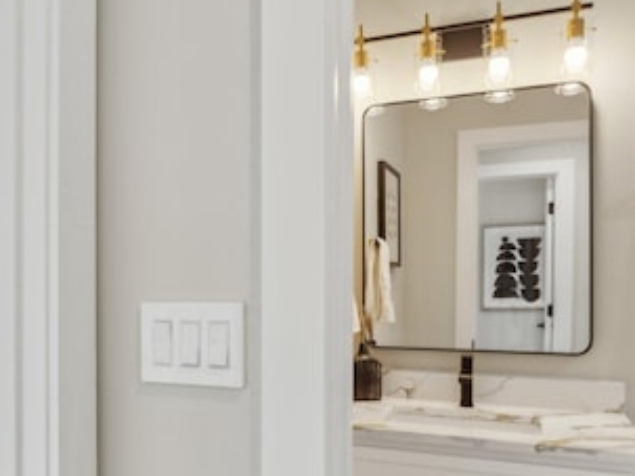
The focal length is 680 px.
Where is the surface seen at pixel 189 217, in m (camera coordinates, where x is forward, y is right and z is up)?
(0.92, -0.18, 0.03)

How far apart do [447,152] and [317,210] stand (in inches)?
71.7

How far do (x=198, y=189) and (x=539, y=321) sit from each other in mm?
1815

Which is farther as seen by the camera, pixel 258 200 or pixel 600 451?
pixel 600 451

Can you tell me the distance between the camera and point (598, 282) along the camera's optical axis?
241 cm

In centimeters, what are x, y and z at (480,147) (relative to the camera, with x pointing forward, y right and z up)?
(256, 57, 31)

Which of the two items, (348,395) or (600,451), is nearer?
(348,395)

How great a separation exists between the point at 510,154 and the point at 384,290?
0.65 m

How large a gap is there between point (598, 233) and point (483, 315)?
456 millimetres

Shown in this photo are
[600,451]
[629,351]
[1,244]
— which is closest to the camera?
[1,244]

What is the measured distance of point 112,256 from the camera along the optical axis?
0.94 meters

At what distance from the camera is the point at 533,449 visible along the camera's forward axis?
1881mm

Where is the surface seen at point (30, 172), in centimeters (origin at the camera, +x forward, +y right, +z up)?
(86, -38, 9)

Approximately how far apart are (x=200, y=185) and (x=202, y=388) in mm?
275

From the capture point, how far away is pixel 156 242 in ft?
3.05

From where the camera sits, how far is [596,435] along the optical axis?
1.98 m

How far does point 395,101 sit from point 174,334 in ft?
6.42

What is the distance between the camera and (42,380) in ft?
2.75

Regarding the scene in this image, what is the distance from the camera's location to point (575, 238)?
7.96 feet

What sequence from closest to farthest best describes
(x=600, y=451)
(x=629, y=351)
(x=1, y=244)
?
(x=1, y=244)
(x=600, y=451)
(x=629, y=351)

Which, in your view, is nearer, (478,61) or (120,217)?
(120,217)

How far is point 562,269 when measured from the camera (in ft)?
7.98

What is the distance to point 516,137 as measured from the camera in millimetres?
2525
